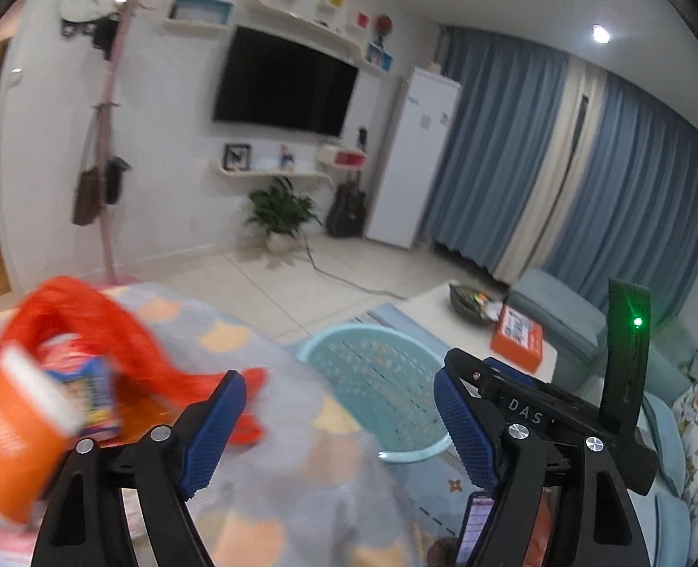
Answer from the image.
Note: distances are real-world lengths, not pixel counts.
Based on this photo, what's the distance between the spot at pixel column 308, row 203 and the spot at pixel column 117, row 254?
around 1.37 m

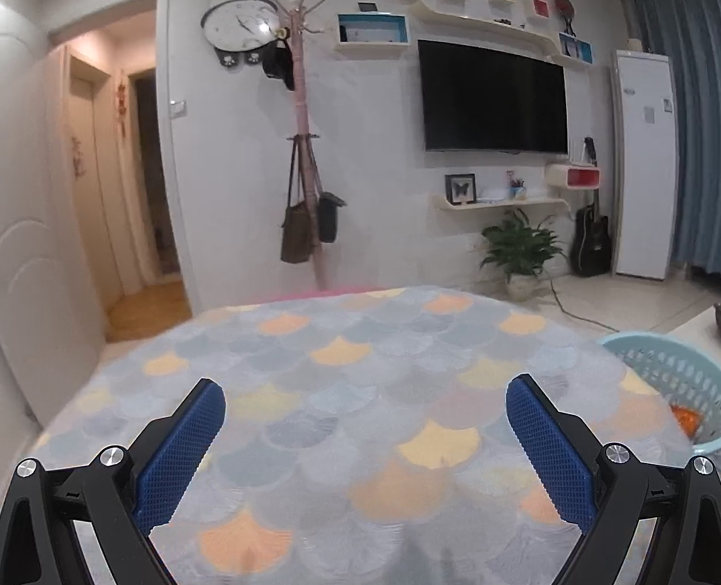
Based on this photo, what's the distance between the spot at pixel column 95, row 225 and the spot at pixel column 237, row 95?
around 2.04 m

